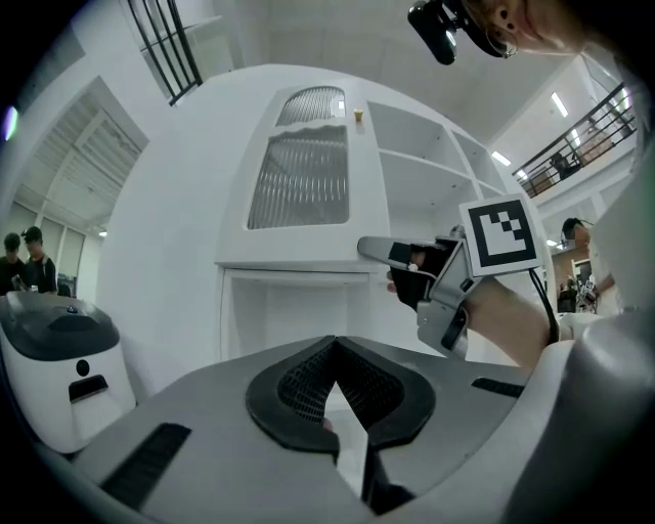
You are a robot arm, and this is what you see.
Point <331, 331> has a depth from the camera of 45 cm.
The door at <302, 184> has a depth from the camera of 28 cm.
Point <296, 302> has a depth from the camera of 46 cm.
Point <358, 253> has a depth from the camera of 21 cm.
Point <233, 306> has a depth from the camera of 25 cm.
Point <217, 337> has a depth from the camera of 22 cm.
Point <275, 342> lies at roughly 42 cm from the camera.
